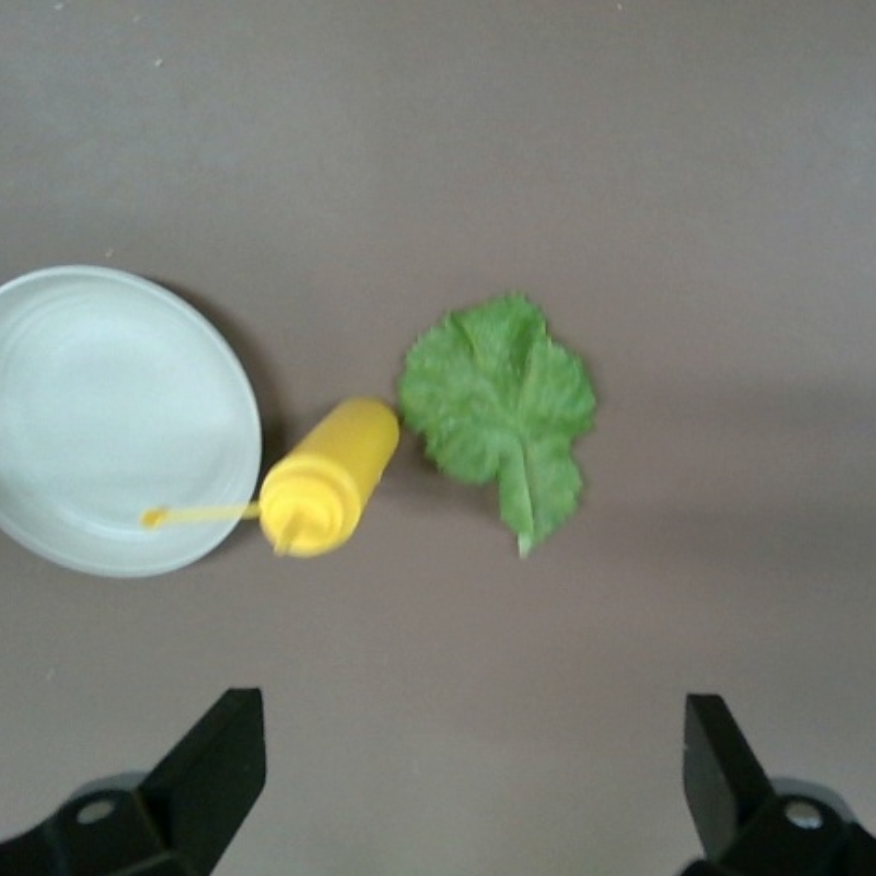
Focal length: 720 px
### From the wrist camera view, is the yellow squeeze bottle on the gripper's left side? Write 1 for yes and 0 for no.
1

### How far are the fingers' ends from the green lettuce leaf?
About 0.307 m.

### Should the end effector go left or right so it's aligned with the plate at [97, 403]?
Left.

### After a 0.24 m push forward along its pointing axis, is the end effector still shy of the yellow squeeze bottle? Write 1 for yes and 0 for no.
0

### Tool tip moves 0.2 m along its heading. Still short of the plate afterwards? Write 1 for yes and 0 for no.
1

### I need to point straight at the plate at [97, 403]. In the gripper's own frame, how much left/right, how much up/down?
Left 0.266 m, then up 0.054 m.

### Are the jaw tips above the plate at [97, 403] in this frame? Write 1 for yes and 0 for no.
0.

